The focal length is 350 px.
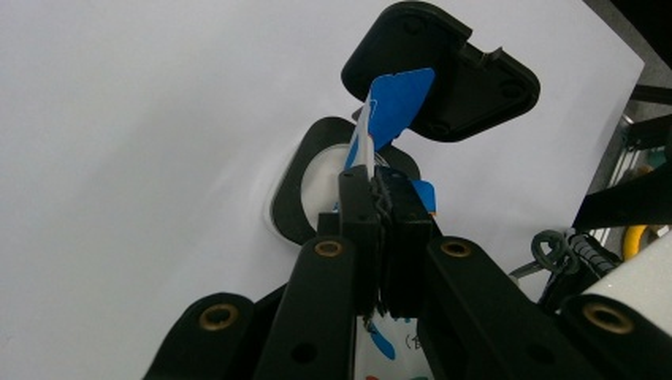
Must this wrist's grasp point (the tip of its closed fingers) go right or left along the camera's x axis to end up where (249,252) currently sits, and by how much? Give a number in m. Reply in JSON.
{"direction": "left", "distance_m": 0.073}

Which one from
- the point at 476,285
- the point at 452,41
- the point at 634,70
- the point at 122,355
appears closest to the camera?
the point at 476,285

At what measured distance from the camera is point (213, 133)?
0.249 meters

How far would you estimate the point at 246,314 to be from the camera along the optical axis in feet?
0.198

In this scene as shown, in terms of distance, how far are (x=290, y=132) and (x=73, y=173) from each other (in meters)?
0.147

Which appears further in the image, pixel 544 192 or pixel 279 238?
pixel 544 192

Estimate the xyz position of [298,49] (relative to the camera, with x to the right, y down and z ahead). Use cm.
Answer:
(-3.0, -11.2, 27.3)

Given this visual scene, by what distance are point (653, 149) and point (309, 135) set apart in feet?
4.675

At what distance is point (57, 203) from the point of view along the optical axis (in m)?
0.218

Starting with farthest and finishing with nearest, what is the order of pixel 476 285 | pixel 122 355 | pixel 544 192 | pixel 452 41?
pixel 544 192 → pixel 122 355 → pixel 452 41 → pixel 476 285

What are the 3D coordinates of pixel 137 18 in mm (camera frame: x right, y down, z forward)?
(-141, -122, 242)

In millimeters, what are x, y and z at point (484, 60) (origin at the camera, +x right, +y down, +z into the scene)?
(56, -49, 130)

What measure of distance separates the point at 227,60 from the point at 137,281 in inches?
6.61

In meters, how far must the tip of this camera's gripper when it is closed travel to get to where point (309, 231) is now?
0.076

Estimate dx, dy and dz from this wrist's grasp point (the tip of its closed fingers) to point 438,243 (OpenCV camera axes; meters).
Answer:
(0.013, 0.010, -0.034)

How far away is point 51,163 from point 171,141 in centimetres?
7.3

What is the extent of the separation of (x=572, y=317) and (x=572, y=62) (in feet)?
1.291

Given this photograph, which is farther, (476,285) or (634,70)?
(634,70)

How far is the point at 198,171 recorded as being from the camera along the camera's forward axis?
0.244m

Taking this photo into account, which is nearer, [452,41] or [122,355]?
[452,41]

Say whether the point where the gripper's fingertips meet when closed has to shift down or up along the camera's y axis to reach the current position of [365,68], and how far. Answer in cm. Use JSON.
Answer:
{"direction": "up", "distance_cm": 5.8}

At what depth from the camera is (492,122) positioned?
0.519 ft

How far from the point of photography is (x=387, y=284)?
87 millimetres

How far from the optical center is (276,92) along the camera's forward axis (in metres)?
0.265

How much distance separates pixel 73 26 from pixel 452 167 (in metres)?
0.303

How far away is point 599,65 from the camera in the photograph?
1.198ft

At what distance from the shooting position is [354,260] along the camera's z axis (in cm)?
7.2
